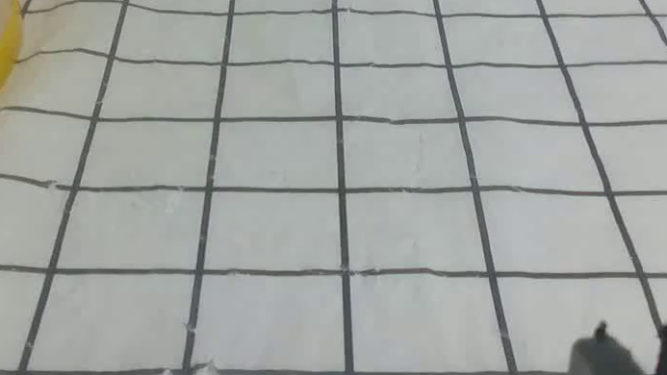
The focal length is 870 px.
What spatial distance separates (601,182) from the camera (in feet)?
1.079

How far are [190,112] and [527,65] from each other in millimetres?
146

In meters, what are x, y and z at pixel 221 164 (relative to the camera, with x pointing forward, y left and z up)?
(0.332, 0.043, 0.009)

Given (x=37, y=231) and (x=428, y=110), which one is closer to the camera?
(x=37, y=231)

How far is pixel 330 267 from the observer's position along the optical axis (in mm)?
296

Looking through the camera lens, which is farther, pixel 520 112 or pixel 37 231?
pixel 520 112

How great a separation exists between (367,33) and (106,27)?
4.71 inches

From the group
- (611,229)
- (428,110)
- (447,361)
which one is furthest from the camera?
(428,110)

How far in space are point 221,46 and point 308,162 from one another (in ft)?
0.282

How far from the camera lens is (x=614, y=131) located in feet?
1.148

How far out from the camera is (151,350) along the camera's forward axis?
10.65 inches

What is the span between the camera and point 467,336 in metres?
0.277

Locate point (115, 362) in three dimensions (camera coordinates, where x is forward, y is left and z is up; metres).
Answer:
(0.267, 0.068, -0.054)

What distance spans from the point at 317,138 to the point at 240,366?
110 mm

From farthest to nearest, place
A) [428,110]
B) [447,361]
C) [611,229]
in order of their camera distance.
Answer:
1. [428,110]
2. [611,229]
3. [447,361]

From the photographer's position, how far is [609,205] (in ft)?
1.049

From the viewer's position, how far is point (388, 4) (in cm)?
41.4

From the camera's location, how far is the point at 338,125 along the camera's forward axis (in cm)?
35.0

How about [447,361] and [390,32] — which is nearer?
[447,361]

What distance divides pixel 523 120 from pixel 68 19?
21.0 cm

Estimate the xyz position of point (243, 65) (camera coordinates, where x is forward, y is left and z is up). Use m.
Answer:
(0.378, 0.039, 0.053)

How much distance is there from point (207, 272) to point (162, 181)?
4.9cm

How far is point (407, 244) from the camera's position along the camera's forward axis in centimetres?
30.4
